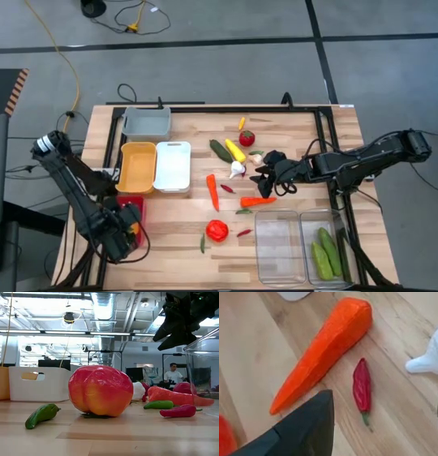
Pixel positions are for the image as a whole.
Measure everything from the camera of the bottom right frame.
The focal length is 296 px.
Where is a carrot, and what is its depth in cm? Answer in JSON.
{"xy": [323, 352], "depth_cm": 29.1}
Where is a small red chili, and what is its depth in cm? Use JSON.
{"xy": [361, 384], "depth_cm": 27.3}
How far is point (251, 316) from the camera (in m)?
0.386
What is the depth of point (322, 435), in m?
0.084
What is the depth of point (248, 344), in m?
0.364
